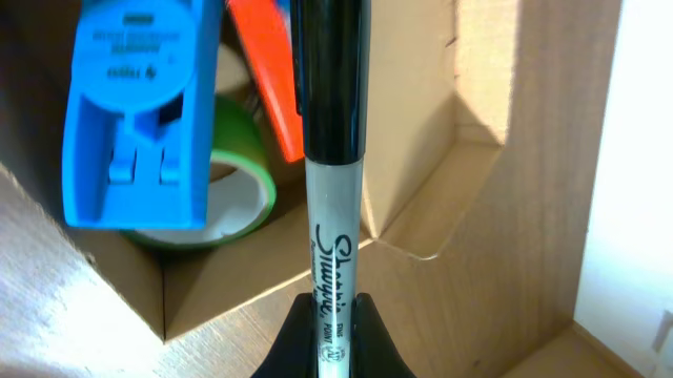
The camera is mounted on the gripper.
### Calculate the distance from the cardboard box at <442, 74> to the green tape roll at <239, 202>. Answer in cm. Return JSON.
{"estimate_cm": 16.4}

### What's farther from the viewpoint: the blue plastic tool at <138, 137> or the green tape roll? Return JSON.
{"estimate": "green tape roll"}

